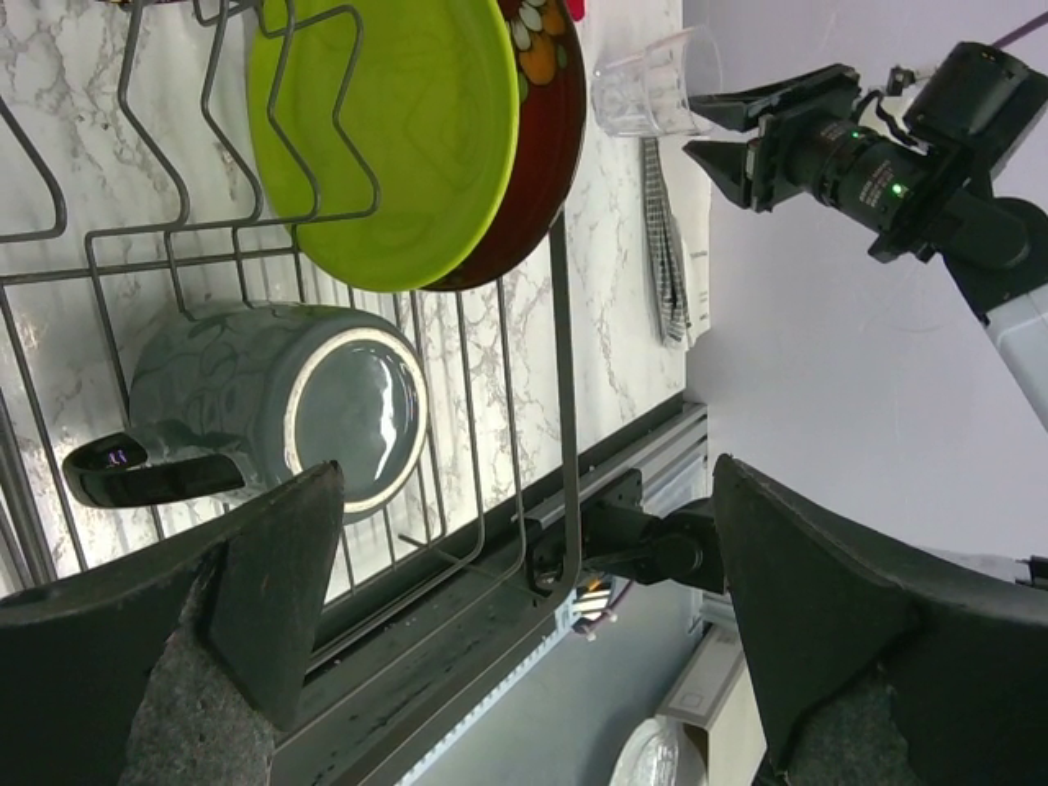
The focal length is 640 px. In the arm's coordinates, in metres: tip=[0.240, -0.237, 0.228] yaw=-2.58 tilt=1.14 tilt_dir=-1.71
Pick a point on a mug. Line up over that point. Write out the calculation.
Mug: at (279, 408)
Spot straight below the gripper: (252, 431)
Error right in the picture ~ 0.006 m
Error up in the picture ~ 0.008 m
Picture right, in the arm's axes = (cos(yaw), sin(yaw)) = (cos(-2.58), sin(-2.58)) = (-0.846, -0.533)
Picture up, in the arm's axes = (-sin(yaw), cos(yaw)) = (0.533, -0.846)
Move = error right * picture right + error up * picture up = 0.006 * (-0.846, -0.533) + 0.008 * (0.533, -0.846) = (-0.001, -0.010) m
New position = tip + move = (0.240, -0.237) + (-0.001, -0.010) = (0.239, -0.247) m
Distance to move = sqrt((-0.001)**2 + (-0.010)**2) = 0.010 m
Already lined up (within 0.02 m)? 0.010 < 0.02, so yes
